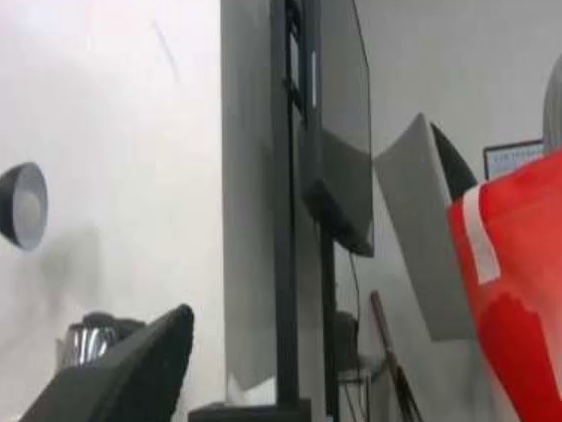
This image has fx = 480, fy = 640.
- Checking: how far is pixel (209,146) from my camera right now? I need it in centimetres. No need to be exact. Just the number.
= 106
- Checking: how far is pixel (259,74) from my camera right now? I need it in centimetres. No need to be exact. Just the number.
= 128
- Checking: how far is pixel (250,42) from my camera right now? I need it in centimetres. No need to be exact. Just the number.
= 125
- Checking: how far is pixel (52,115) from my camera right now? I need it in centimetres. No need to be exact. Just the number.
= 118
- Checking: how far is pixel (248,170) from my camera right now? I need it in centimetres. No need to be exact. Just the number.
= 117
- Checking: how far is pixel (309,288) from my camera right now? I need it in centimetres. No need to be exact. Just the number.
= 149
